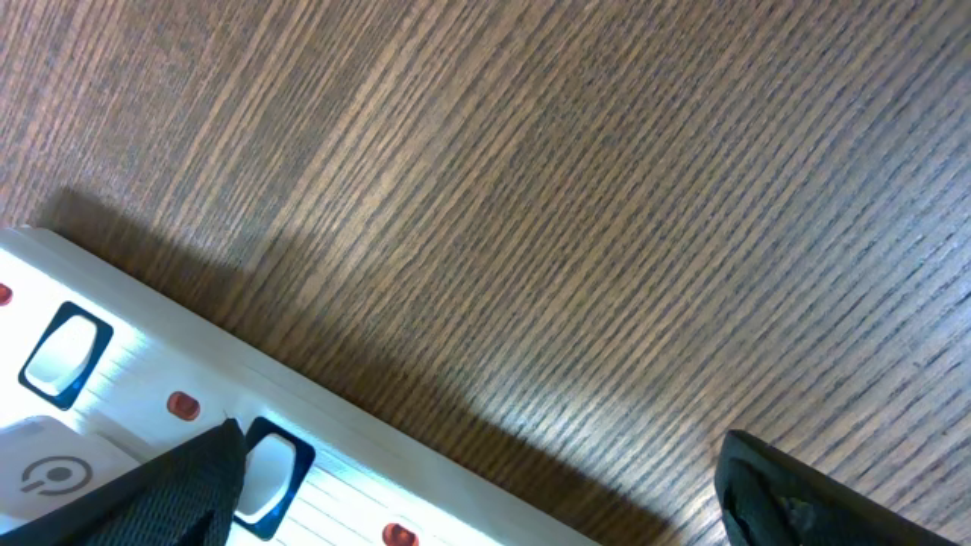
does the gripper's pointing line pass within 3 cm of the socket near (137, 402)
no

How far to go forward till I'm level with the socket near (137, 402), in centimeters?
about 1.4 cm

